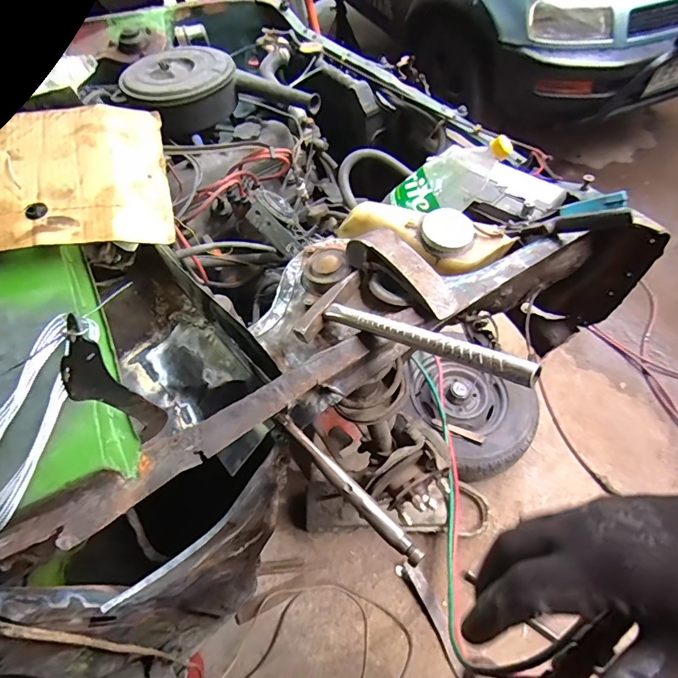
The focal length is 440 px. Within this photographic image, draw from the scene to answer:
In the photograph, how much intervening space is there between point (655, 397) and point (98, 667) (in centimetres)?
196.8

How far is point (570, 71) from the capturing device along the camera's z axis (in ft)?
6.576

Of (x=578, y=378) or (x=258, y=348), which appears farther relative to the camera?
(x=578, y=378)

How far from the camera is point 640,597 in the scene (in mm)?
209

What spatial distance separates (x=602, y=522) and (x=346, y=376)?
295mm

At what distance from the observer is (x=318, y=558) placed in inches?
50.27

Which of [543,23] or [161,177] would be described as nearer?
[161,177]

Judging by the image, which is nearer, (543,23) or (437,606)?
(437,606)

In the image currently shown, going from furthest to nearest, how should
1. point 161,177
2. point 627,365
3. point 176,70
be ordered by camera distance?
point 627,365 → point 176,70 → point 161,177

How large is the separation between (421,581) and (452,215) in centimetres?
106.2

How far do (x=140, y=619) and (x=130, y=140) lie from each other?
23.14 inches

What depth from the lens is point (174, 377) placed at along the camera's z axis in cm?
57.8

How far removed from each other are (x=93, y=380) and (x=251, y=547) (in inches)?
13.91

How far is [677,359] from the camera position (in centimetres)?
183.4

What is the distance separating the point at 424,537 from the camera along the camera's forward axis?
131.7cm

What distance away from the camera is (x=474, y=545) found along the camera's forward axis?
1314 mm

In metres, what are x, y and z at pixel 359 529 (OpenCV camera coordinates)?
(0.061, 0.571, 1.309)

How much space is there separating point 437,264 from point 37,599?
0.577 metres

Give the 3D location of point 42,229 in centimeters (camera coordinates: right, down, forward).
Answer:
(-32.6, -12.1, 48.1)

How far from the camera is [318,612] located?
120.7 centimetres

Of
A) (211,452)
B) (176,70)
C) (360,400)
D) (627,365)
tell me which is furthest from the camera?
(627,365)

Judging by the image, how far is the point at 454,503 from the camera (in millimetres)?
1340

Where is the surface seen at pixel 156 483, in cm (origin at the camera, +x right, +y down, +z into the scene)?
(-16.6, 13.2, 39.8)
